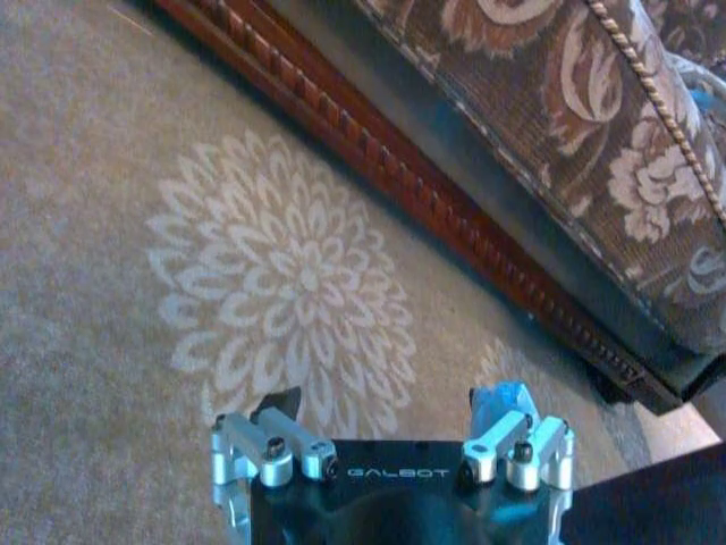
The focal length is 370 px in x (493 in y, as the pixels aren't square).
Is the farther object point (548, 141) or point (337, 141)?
point (337, 141)

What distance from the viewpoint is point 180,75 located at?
1.875 ft

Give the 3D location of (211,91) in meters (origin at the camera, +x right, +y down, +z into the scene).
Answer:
(-0.257, -0.228, 0.601)

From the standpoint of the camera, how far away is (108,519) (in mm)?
318

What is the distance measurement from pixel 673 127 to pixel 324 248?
1.771 ft

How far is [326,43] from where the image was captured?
53.4cm

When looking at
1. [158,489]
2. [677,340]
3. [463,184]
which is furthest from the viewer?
[677,340]

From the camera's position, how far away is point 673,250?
64.6 centimetres

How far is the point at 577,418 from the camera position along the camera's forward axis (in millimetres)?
1016

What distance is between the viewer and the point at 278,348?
1.624 feet

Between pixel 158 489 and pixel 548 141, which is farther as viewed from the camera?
pixel 548 141

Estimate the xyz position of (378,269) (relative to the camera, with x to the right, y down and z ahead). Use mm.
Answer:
(18, -11, 702)

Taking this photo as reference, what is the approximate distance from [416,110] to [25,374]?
0.53m

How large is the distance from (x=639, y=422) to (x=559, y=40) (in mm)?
1280

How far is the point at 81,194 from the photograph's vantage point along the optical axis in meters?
0.41

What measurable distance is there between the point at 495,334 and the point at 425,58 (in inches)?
23.07

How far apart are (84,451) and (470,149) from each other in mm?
591

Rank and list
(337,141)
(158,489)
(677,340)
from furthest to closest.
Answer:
1. (677,340)
2. (337,141)
3. (158,489)

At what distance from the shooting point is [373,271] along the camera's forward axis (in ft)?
2.26

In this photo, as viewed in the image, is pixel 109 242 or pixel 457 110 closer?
pixel 109 242

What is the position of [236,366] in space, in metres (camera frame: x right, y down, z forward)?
(-0.160, 0.081, 0.448)

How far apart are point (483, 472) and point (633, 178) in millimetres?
586

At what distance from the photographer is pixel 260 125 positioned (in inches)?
25.32
